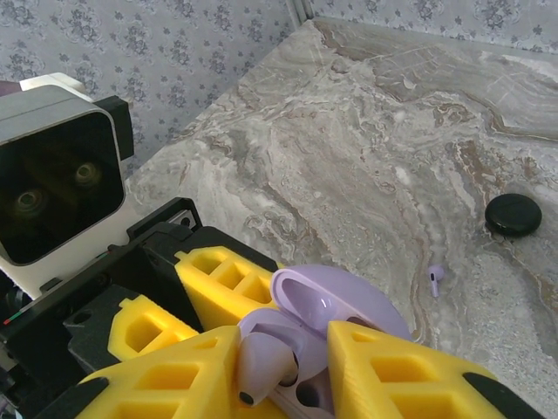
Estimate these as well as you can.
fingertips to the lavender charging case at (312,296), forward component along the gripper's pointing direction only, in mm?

Approximately 5 millimetres.

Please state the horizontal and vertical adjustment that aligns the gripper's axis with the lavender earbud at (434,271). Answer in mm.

To line the gripper up with the lavender earbud at (434,271) in its own frame, it should move 156 millimetres right and 137 millimetres down.

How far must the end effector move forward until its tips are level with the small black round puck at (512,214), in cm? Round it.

It's 24 centimetres.

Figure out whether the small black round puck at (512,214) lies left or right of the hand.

I'd say right.

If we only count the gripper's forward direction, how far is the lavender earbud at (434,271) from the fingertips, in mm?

Around 217 millimetres to go.

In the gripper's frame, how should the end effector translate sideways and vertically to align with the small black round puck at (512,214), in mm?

To center the small black round puck at (512,214) on the tool axis, the gripper moves 234 millimetres right and 83 millimetres down.

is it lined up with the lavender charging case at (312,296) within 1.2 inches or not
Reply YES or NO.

YES

